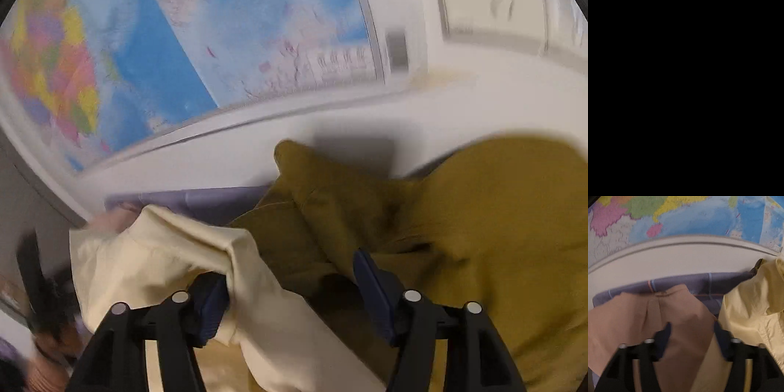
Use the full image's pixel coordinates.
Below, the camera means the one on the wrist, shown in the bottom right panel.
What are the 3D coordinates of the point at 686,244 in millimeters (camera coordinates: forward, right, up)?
(175, 0, 102)

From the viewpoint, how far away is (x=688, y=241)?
0.17m

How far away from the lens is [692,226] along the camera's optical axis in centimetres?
14.6

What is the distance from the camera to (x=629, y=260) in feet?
0.60

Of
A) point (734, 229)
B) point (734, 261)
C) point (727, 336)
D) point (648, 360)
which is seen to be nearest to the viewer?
point (648, 360)

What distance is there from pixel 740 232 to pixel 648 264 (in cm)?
22.5

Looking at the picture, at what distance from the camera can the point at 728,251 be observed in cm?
18.7

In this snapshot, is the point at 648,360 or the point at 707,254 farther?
the point at 707,254

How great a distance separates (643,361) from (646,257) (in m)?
0.20

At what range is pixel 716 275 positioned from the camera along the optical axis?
237 mm

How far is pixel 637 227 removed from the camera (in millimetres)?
134

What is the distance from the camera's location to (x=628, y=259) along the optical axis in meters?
0.18

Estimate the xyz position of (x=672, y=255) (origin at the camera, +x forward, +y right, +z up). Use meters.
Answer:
(0.190, -0.031, 0.085)

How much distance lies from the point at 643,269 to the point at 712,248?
17.0 centimetres

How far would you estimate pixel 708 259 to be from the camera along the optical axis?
0.666 feet

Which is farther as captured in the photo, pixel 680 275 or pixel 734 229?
pixel 680 275
